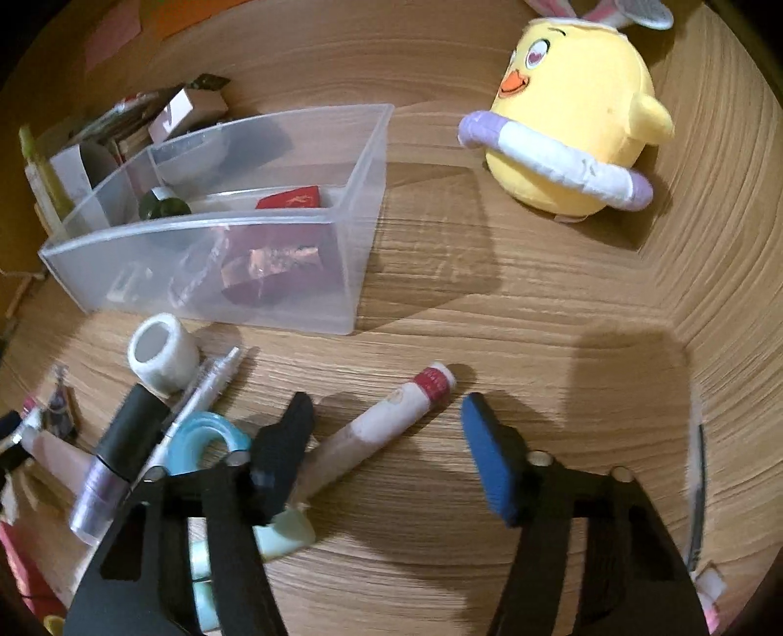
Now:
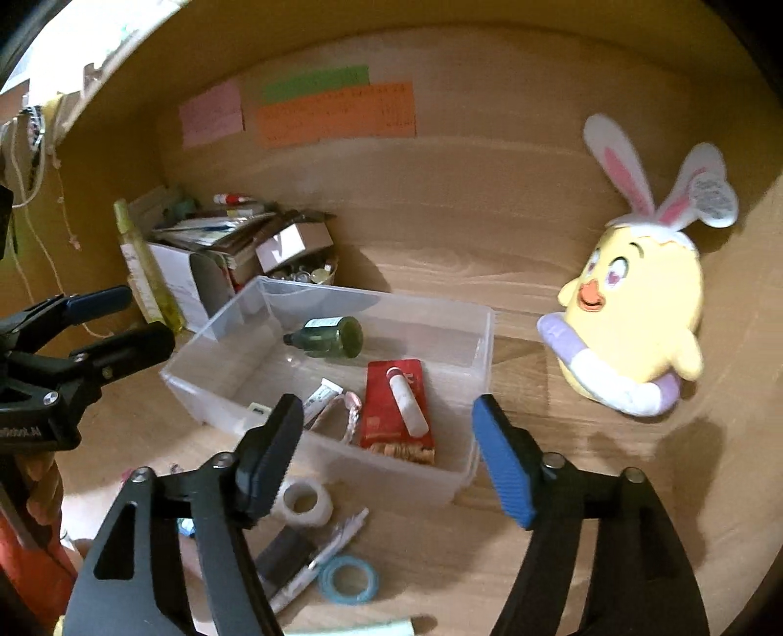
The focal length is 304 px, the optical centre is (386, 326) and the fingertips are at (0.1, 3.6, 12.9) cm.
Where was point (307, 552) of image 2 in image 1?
[156, 417]
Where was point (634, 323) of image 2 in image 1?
[569, 91]
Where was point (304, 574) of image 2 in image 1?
[155, 456]
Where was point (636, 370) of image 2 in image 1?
[589, 143]
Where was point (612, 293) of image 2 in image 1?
[536, 70]
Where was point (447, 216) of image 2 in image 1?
[344, 54]
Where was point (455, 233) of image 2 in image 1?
[355, 70]
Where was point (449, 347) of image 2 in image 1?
[350, 166]
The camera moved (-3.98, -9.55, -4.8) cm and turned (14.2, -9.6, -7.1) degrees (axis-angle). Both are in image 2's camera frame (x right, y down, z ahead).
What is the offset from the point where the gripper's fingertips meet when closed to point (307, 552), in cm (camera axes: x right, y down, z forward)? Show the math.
In image 1: (156, 417)
Lens distortion: too large to triangulate
Depth by eye ~ 15.7 cm
Right of the camera ~ -5.3 cm
Down from the camera ~ 15.1 cm
From the fingertips = (right, down, depth) - fingertips = (-5.3, 15.1, 15.7) - (0.1, 3.6, 12.9) = (-5.4, 11.5, 2.8) cm
Is that point where the fingertips would close? no
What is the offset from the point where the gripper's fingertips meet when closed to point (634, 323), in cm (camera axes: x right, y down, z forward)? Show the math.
In image 1: (569, 91)
Lens distortion: too large to triangulate
Depth by eye ~ 17.4 cm
Right of the camera ~ 19.0 cm
Down from the camera ~ -0.3 cm
From the fingertips = (right, down, depth) - fingertips = (19.0, -0.3, 17.4) - (0.1, 3.6, 12.9) = (18.9, -3.9, 4.5) cm
Is that point where the fingertips would close? no
